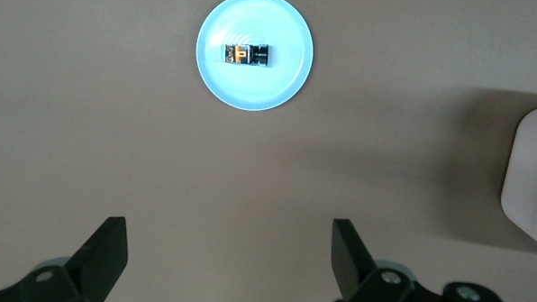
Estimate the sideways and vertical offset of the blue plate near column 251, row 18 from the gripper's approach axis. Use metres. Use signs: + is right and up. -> +0.010, +0.167
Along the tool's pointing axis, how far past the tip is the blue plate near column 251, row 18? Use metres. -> 0.413
